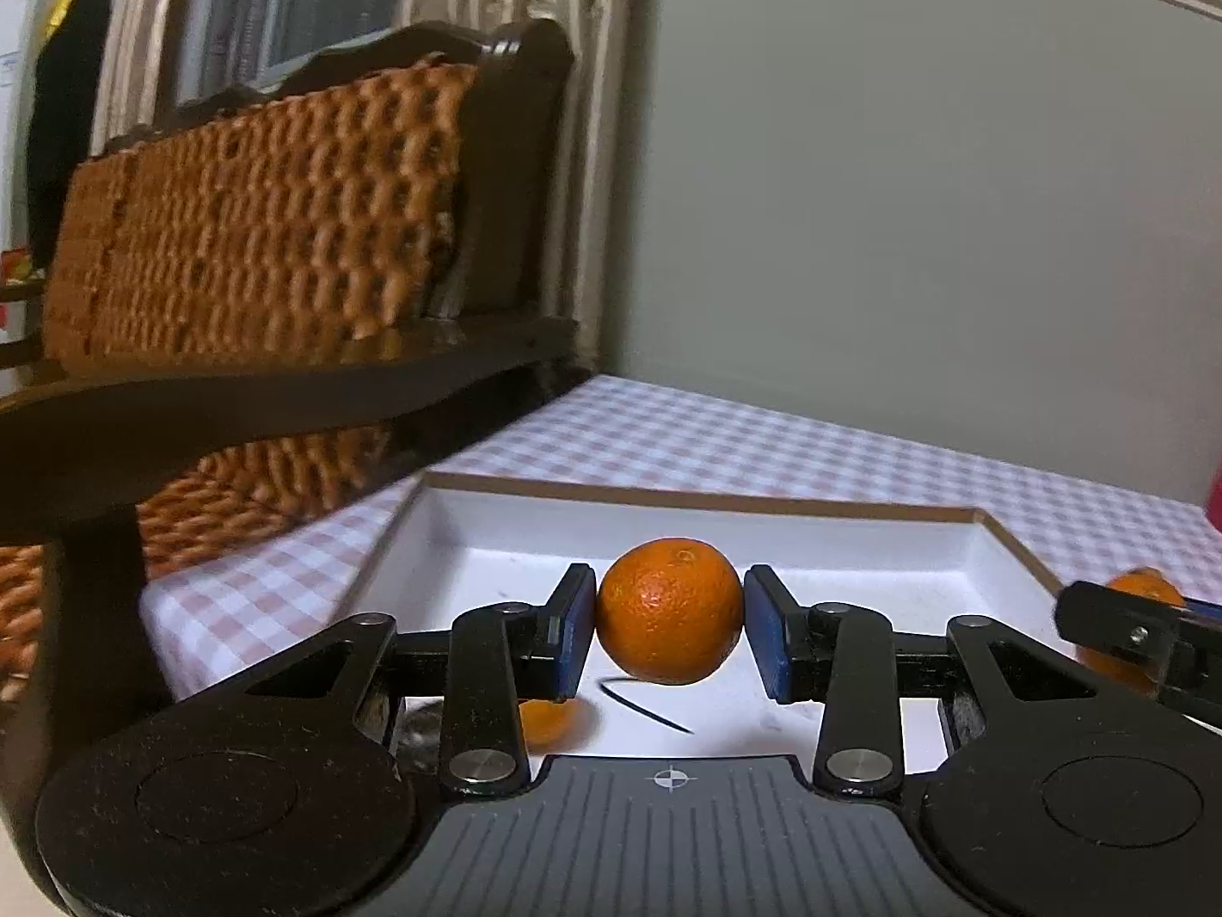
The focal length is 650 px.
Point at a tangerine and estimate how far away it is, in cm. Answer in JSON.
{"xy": [669, 605], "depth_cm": 13.0}
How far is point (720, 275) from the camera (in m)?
0.686
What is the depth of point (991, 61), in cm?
51.6
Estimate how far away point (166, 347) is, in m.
0.732
